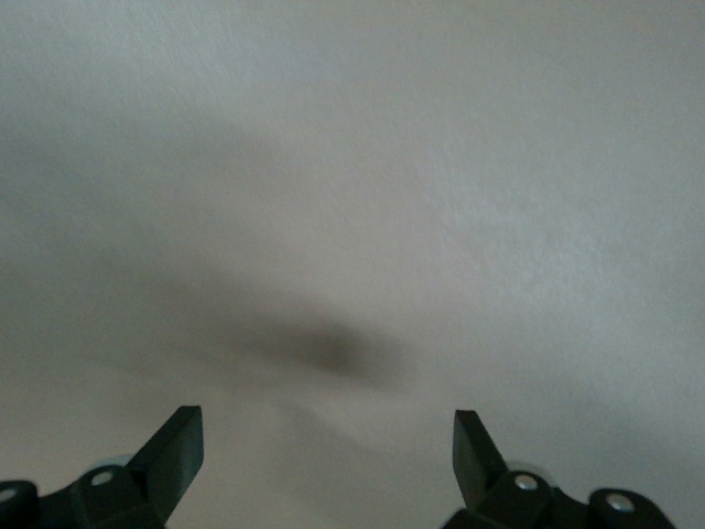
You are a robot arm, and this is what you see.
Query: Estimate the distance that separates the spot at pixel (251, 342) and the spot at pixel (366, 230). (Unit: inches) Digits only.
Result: 2.8
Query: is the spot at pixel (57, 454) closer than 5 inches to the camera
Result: no
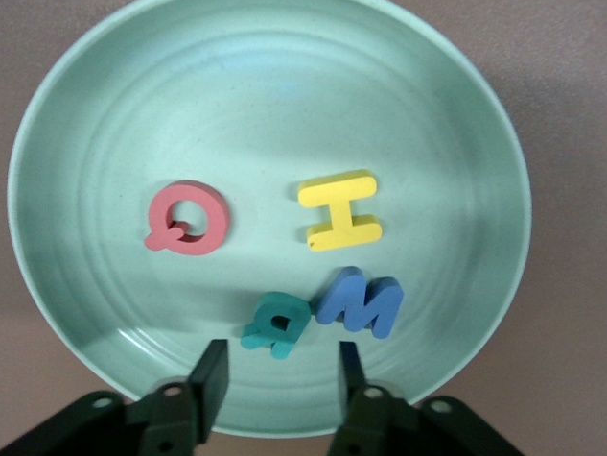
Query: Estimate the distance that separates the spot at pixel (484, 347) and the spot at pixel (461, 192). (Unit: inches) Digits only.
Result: 4.0
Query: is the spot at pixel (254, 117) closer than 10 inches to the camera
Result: yes
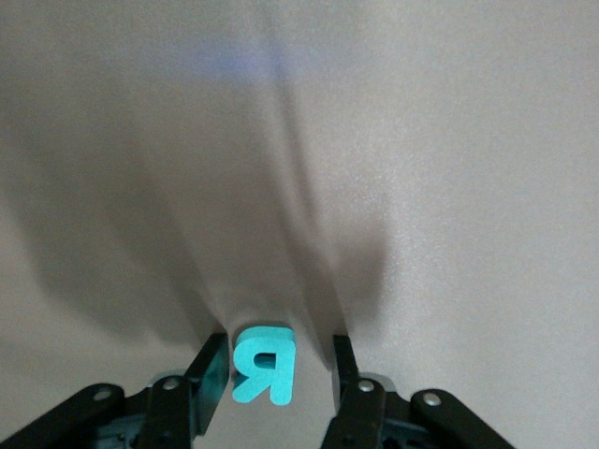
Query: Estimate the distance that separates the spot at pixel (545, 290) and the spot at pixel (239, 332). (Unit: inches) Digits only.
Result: 5.0
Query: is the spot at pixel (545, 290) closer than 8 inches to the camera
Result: yes
